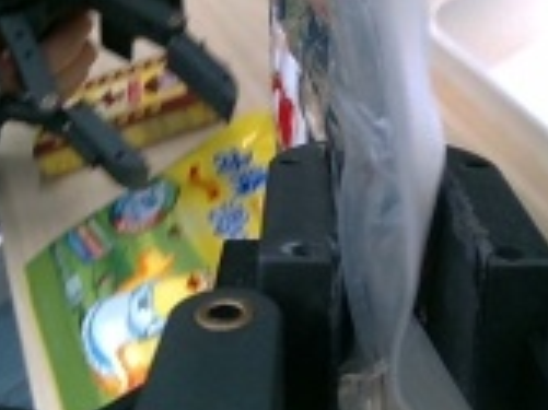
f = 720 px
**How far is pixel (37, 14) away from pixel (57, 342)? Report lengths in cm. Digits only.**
16.2

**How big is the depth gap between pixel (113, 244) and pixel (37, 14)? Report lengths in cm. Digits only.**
7.7

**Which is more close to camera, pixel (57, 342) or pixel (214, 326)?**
pixel (214, 326)

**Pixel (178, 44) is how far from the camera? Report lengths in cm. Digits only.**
30.5

